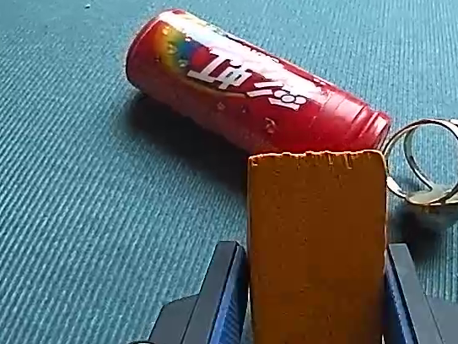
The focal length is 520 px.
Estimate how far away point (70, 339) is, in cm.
12.0
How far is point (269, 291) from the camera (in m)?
0.105
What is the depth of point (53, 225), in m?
0.142
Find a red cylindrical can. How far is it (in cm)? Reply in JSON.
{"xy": [262, 102], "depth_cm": 16.0}
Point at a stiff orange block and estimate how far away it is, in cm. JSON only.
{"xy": [314, 210], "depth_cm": 10.5}
